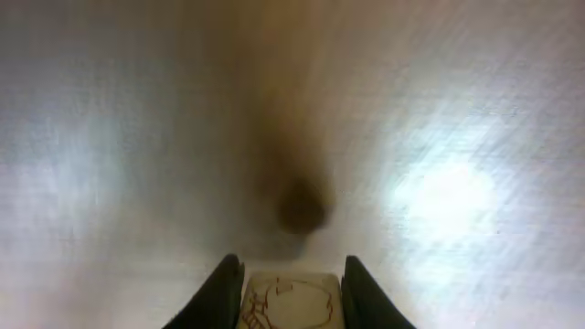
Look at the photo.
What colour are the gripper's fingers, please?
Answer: Black
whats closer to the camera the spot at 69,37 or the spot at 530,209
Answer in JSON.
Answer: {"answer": "spot at 69,37"}
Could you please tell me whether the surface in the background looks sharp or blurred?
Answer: Blurred
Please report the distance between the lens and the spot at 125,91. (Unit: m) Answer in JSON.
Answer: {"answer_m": 0.080}
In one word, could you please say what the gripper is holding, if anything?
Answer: Block
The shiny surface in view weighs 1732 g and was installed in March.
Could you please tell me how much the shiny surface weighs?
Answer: The shiny surface weighs 1732 g.
